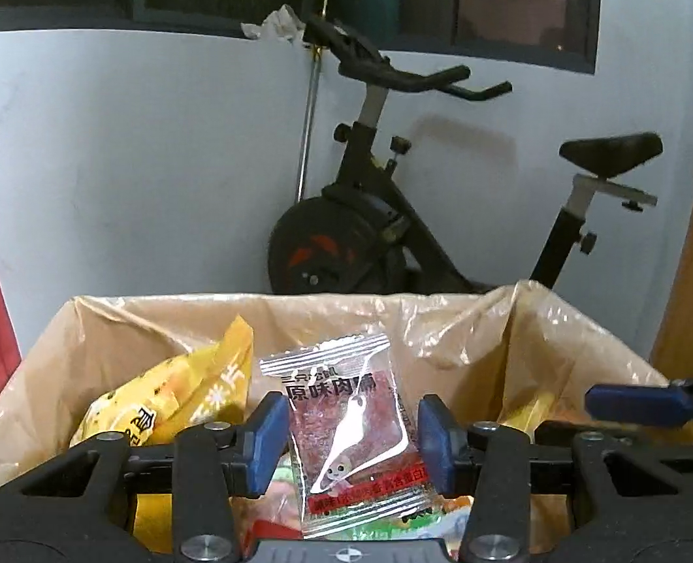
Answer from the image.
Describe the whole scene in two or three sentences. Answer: A black gripper with blue fingertips is positioned at a small snack packet above an open container lined with tan plastic. Other colourful packages, including a yellow one, lie inside the container. Behind it, a dark exercise bike stands against a pale wall below a window.
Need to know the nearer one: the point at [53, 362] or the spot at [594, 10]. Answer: the point at [53, 362]
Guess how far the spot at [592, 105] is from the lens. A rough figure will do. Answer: 1130 mm
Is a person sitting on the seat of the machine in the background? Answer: No, the seat is empty.
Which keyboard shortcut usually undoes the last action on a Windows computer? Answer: Ctrl + Z
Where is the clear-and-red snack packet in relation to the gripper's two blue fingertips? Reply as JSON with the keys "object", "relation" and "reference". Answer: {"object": "clear-and-red snack packet", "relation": "between", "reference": "blue gripper fingertips"}
